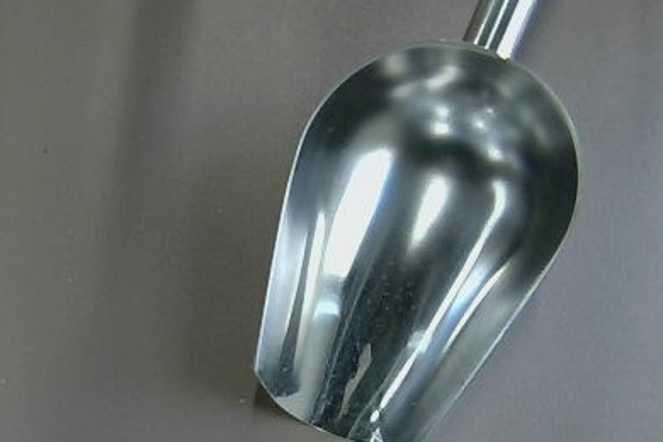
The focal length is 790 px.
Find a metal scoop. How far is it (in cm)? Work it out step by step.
Pixel: (422, 250)
Opposite edges: (304, 131), (576, 199)
Span in pixels = √((576 - 304)² + (199 - 131)²) = 280 px
Physical span ≈ 9.6 cm
Depth = focal length · physical span / span in pixels = 790 · 9.6 / 280 = 27.1 cm
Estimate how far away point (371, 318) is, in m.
0.294
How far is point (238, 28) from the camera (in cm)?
32.4
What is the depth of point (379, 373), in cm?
29.2
